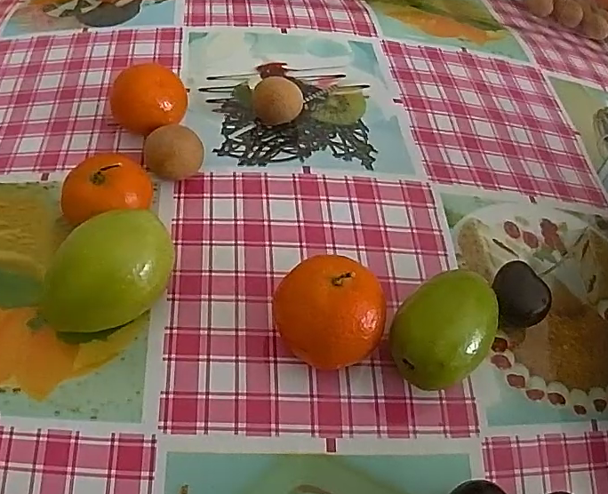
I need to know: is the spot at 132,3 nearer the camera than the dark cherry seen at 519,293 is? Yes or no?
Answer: no
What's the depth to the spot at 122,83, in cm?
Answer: Estimated at 23.9 centimetres.
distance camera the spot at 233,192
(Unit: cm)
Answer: Close to 24.6 centimetres.
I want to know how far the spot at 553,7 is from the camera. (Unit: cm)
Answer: About 42.3 centimetres from the camera.
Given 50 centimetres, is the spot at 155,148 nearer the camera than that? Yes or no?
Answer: yes
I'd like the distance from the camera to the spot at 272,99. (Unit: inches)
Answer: Maybe 10.4 inches.
